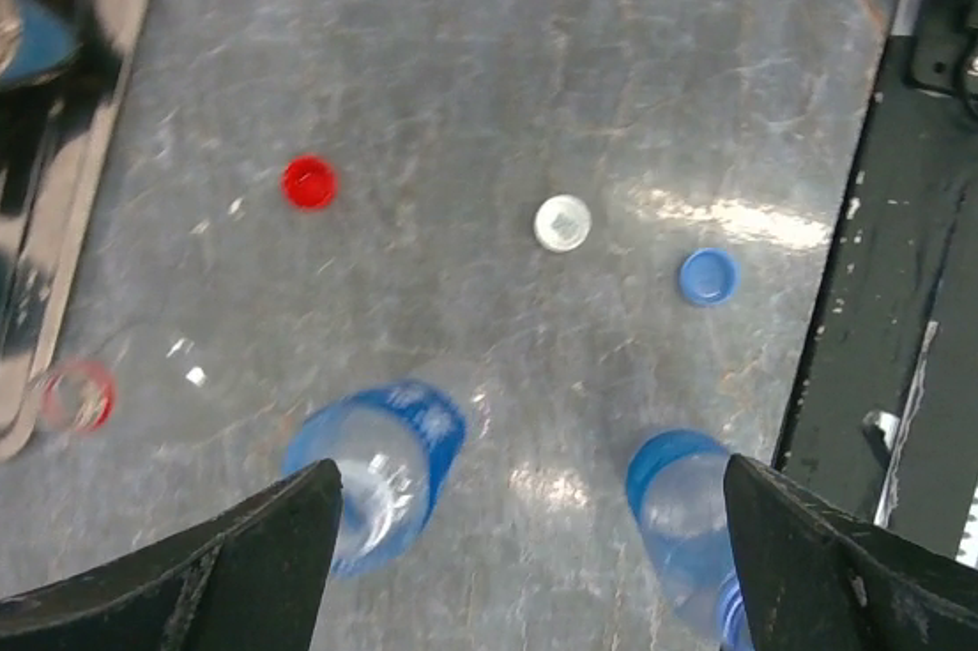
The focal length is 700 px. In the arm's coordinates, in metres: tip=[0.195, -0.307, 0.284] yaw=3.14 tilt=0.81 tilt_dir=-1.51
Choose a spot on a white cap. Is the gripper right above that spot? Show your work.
White cap: pixel (561, 223)
Going straight down, the gripper lands at: (569, 374)
Offset right in the image ≈ -0.004 m
Offset up in the image ≈ 0.089 m
Image right, in the arm's axes = (cos(yaw), sin(yaw)) = (cos(3.14), sin(3.14)) = (-1.000, 0.002)
Image up, in the arm's axes = (-sin(yaw), cos(yaw)) = (-0.002, -1.000)
Move = offset right · image right + offset up · image up = -0.004 · (-1.000, 0.002) + 0.089 · (-0.002, -1.000) = (0.004, -0.089) m
New position = tip + move = (0.195, -0.307) + (0.004, -0.089) = (0.199, -0.396) m
Length of the move = √(0.004² + (-0.089)²) = 0.089 m
Lined up (within 0.02 m)? 0.089 ≥ 0.02, so no
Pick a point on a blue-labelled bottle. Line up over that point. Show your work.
Blue-labelled bottle: pixel (397, 436)
Going straight down, the gripper lands at: (569, 374)
Offset right in the image ≈ -0.056 m
Offset up in the image ≈ -0.009 m
Image right, in the arm's axes = (cos(yaw), sin(yaw)) = (cos(3.14), sin(3.14)) = (-1.000, 0.002)
Image up, in the arm's axes = (-sin(yaw), cos(yaw)) = (-0.002, -1.000)
Move = offset right · image right + offset up · image up = -0.056 · (-1.000, 0.002) + (-0.009) · (-0.002, -1.000) = (0.056, 0.009) m
New position = tip + move = (0.195, -0.307) + (0.056, 0.009) = (0.251, -0.298) m
Length of the move = √(0.056² + 0.009²) = 0.057 m
Already lined up (within 0.02 m)? 0.057 ≥ 0.02, so no
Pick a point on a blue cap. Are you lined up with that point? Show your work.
Blue cap: pixel (708, 276)
Going straight down, the gripper lands at: (569, 374)
Offset right in the image ≈ 0.082 m
Offset up in the image ≈ 0.057 m
Image right, in the arm's axes = (cos(yaw), sin(yaw)) = (cos(3.14), sin(3.14)) = (-1.000, 0.002)
Image up, in the arm's axes = (-sin(yaw), cos(yaw)) = (-0.002, -1.000)
Move = offset right · image right + offset up · image up = 0.082 · (-1.000, 0.002) + 0.057 · (-0.002, -1.000) = (-0.082, -0.057) m
New position = tip + move = (0.195, -0.307) + (-0.082, -0.057) = (0.113, -0.364) m
Length of the move = √((-0.082)² + (-0.057)²) = 0.100 m
Lined up (within 0.02 m)? 0.100 ≥ 0.02, so no
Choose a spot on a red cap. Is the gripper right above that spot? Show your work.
Red cap: pixel (310, 179)
Going straight down, the gripper lands at: (569, 374)
Offset right in the image ≈ -0.152 m
Offset up in the image ≈ 0.117 m
Image right, in the arm's axes = (cos(yaw), sin(yaw)) = (cos(3.14), sin(3.14)) = (-1.000, 0.002)
Image up, in the arm's axes = (-sin(yaw), cos(yaw)) = (-0.002, -1.000)
Move = offset right · image right + offset up · image up = -0.152 · (-1.000, 0.002) + 0.117 · (-0.002, -1.000) = (0.152, -0.117) m
New position = tip + move = (0.195, -0.307) + (0.152, -0.117) = (0.347, -0.424) m
Length of the move = √(0.152² + (-0.117)²) = 0.192 m
Lined up (within 0.02 m)? 0.192 ≥ 0.02, so no
